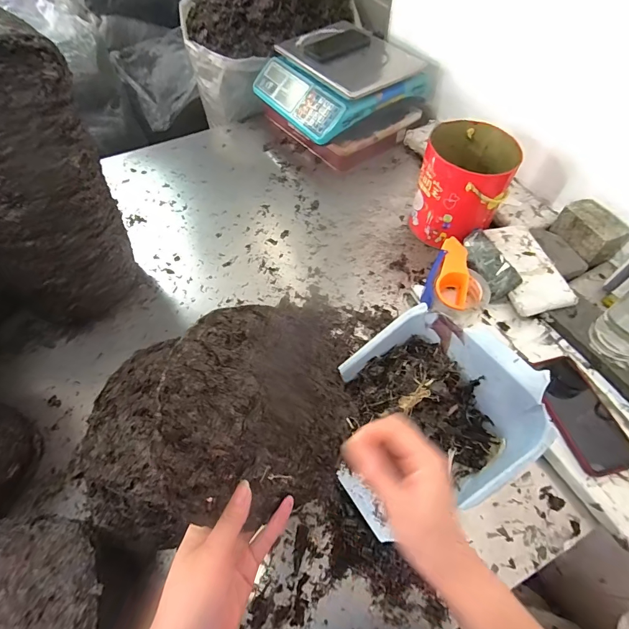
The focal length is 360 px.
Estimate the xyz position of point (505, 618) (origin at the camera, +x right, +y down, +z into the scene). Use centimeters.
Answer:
(14.2, 22.6, 26.6)

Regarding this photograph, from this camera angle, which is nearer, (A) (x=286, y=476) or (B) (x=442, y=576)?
(B) (x=442, y=576)

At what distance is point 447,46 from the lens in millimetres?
923

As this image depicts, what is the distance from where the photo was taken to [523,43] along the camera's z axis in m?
0.802

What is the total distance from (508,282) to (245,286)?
0.489 meters

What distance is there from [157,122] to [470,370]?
5.094ft

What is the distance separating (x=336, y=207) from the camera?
0.857 meters

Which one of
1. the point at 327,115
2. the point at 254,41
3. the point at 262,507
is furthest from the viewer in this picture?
the point at 254,41

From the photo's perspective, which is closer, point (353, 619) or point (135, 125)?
point (353, 619)

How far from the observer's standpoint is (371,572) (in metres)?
0.455

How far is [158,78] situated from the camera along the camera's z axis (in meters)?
1.441

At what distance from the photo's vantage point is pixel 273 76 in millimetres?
956

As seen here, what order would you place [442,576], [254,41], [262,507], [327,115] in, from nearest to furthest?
[442,576], [262,507], [327,115], [254,41]

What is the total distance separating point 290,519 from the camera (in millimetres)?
487

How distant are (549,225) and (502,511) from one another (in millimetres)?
575

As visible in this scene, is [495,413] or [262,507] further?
[495,413]

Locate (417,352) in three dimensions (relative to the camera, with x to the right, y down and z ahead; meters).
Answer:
(0.158, 0.058, 0.547)

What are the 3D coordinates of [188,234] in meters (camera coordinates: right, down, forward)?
(-0.286, -0.182, 0.808)

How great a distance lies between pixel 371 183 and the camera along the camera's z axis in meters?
0.899

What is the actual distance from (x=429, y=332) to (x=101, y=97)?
1458 millimetres

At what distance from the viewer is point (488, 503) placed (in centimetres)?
49.8

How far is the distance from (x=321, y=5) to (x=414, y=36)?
0.330 m

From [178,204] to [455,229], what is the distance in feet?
2.088
